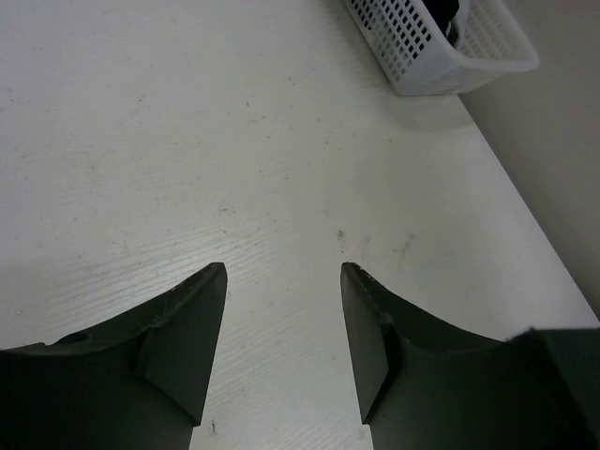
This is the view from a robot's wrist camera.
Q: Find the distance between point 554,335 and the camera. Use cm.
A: 3.4 cm.
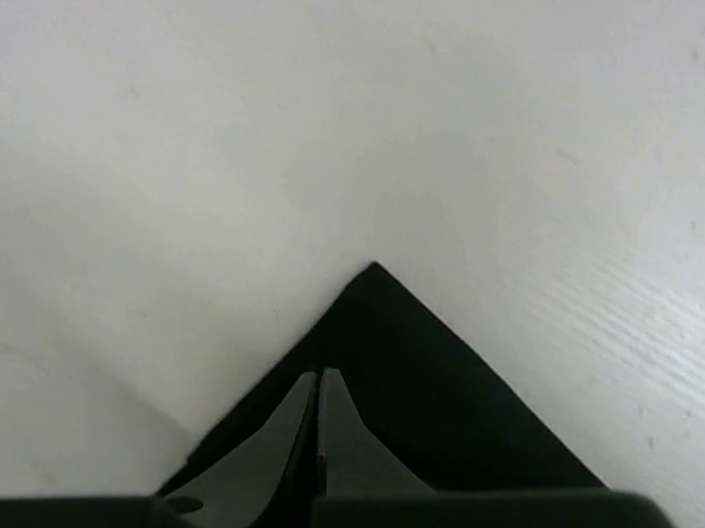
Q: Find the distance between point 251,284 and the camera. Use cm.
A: 28.4 cm.
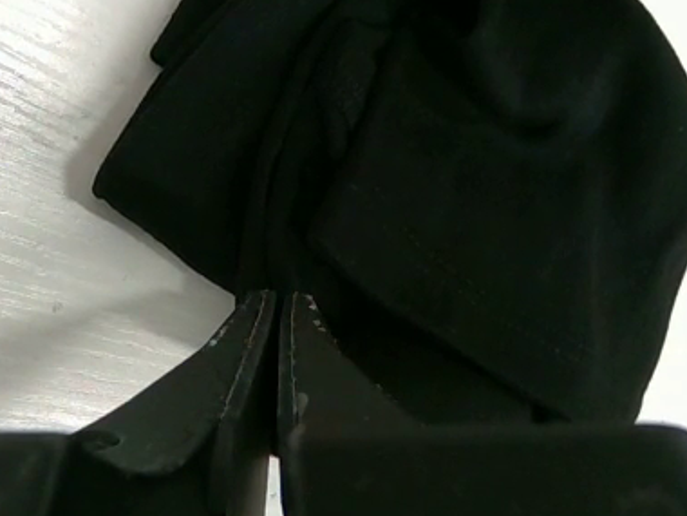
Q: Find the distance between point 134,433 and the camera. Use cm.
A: 7.6 cm.
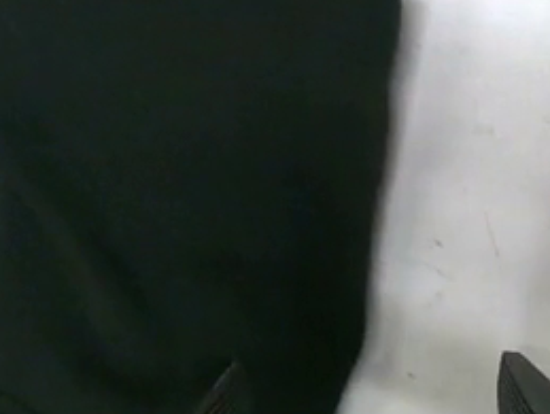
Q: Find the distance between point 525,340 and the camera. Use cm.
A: 15.0 cm.
